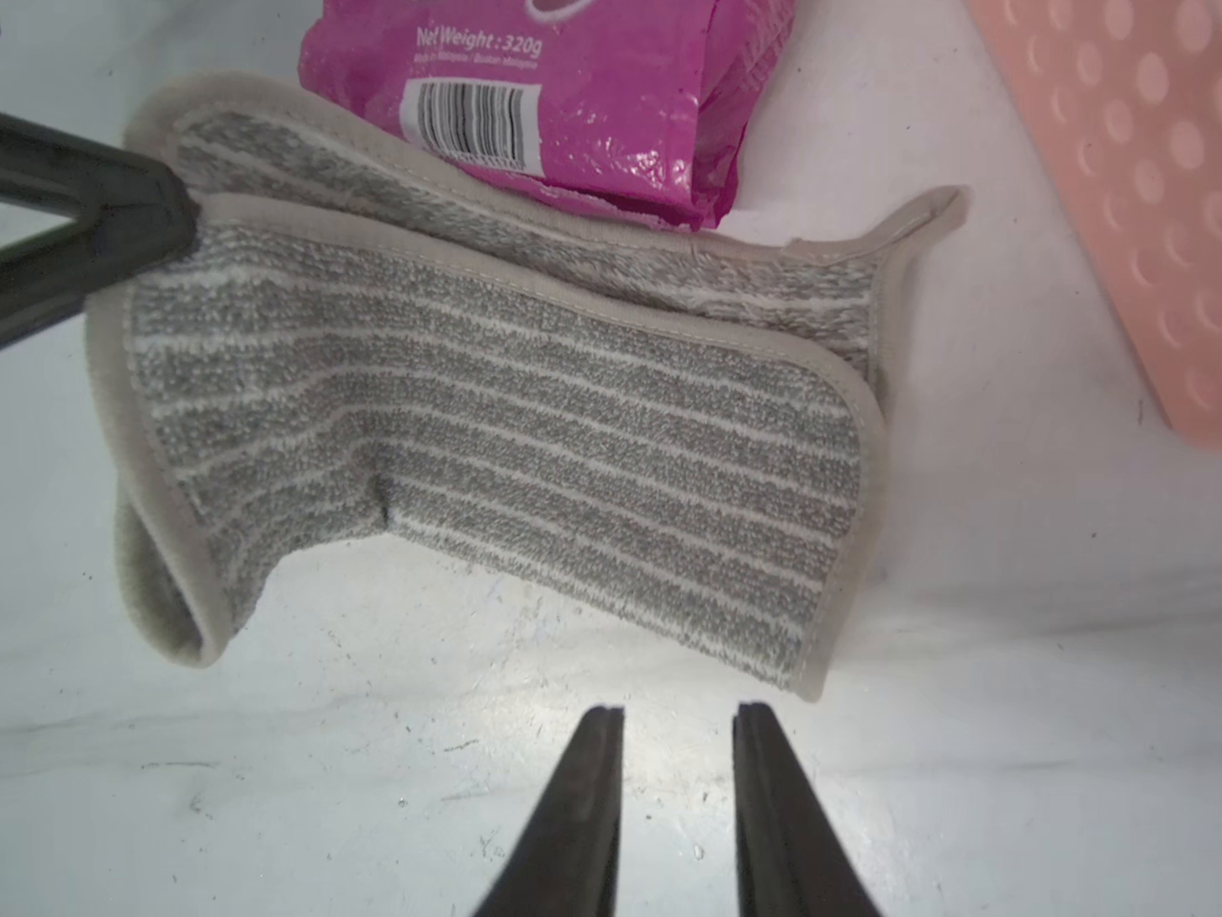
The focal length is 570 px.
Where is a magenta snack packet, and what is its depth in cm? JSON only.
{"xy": [562, 45], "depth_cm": 15.3}
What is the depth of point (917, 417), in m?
0.169
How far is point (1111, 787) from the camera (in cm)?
14.8
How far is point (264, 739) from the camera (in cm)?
21.9
